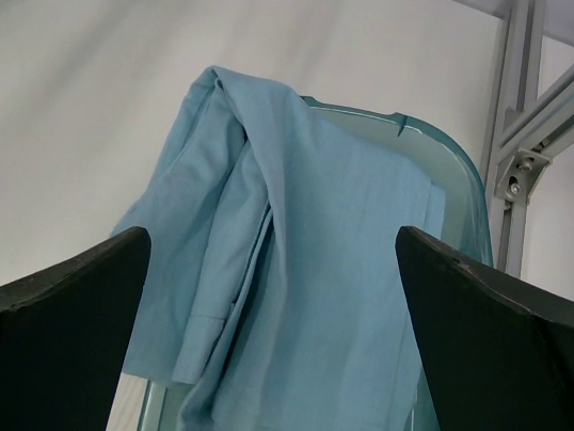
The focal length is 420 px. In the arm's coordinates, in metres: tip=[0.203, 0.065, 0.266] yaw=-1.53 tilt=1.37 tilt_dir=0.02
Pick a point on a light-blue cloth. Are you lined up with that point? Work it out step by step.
Light-blue cloth: at (272, 211)
Spot straight below the gripper: (249, 315)
Offset right in the picture ≈ 0.012 m
Offset up in the picture ≈ 0.067 m
Picture right, in the arm's axes = (cos(yaw), sin(yaw)) = (cos(-1.53), sin(-1.53)) = (0.041, -0.999)
Picture up, in the arm's axes = (-sin(yaw), cos(yaw)) = (0.999, 0.041)
Move = offset right × picture right + offset up × picture up = 0.012 × (0.041, -0.999) + 0.067 × (0.999, 0.041) = (0.067, -0.009) m
New position = tip + move = (0.203, 0.065) + (0.067, -0.009) = (0.270, 0.056) m
Length of the move = √(0.067² + (-0.009)²) = 0.068 m
Lined up (within 0.02 m)? 0.068 ≥ 0.02, so no
